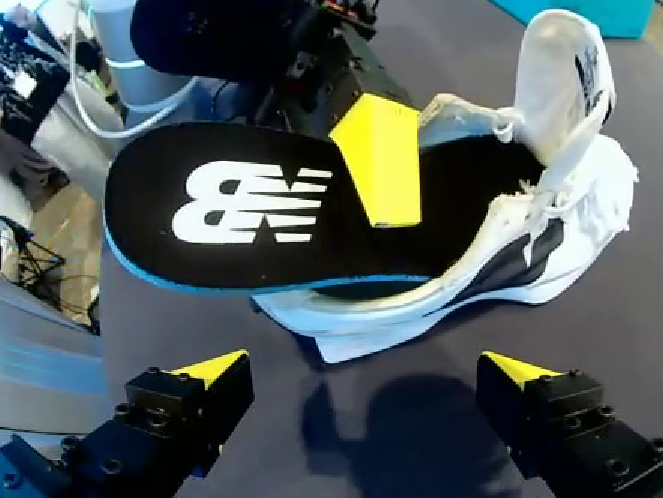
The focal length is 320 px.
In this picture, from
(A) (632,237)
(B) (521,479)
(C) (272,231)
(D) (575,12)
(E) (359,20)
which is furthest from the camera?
(D) (575,12)

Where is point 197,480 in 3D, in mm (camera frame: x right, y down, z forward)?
(-118, 192, 194)

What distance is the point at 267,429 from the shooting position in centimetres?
20.2

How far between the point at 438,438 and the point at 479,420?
0.03 m

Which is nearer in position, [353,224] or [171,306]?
[353,224]

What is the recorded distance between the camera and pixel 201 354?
0.775 ft

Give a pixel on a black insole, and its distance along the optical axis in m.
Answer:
[248, 212], 0.088 m

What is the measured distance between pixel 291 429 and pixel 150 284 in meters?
0.19

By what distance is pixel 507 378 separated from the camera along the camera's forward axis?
0.08m

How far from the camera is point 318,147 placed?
11.2cm

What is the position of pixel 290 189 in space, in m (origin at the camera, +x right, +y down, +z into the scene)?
(-0.013, -0.019, 0.098)

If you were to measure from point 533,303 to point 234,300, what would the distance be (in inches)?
9.04

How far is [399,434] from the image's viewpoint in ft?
0.59

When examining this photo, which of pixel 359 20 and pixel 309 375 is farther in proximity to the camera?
pixel 309 375

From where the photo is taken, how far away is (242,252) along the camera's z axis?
8.2 cm

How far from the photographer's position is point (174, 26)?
10.2 centimetres

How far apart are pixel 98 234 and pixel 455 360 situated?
76.72 inches

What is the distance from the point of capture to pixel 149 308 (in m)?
0.27
